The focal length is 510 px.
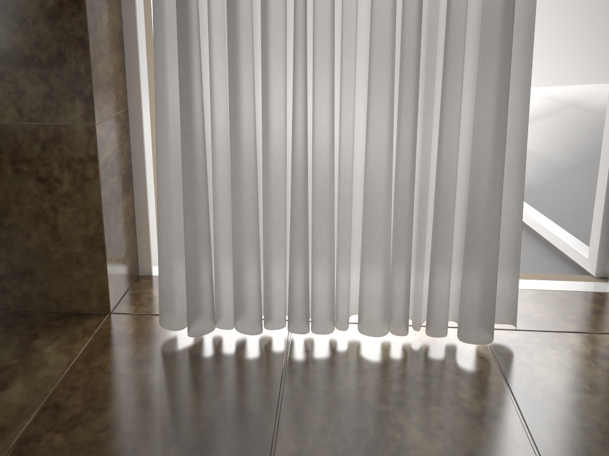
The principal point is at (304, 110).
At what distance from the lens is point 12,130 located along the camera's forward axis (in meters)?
0.88

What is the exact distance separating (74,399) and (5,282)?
12.4 inches

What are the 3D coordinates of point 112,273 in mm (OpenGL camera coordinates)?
(-353, -301, -946)

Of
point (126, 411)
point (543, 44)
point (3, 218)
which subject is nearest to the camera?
point (126, 411)

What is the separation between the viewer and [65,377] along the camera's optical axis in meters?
0.78

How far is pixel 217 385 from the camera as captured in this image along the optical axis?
76 cm

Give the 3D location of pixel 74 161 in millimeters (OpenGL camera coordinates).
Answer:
(-396, -89, -884)

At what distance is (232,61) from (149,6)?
439mm

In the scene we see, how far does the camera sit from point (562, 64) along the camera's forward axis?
1.20 meters

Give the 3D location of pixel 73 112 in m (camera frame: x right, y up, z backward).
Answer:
(-0.39, 0.00, -0.87)

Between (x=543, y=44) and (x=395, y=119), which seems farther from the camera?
(x=543, y=44)

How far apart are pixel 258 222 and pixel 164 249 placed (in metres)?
0.16

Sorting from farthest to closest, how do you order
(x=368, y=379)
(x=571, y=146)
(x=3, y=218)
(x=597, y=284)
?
(x=571, y=146) > (x=597, y=284) > (x=3, y=218) > (x=368, y=379)

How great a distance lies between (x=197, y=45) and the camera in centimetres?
77

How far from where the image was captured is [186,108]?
0.78 metres

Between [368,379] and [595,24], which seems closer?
[368,379]

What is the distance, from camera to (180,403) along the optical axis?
0.73 metres

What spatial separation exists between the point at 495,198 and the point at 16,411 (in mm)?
750

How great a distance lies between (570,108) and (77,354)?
43.6 inches

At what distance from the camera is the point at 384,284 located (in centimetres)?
83

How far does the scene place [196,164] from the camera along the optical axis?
0.80 meters

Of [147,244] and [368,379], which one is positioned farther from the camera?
[147,244]

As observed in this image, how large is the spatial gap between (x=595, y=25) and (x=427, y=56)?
0.54 meters
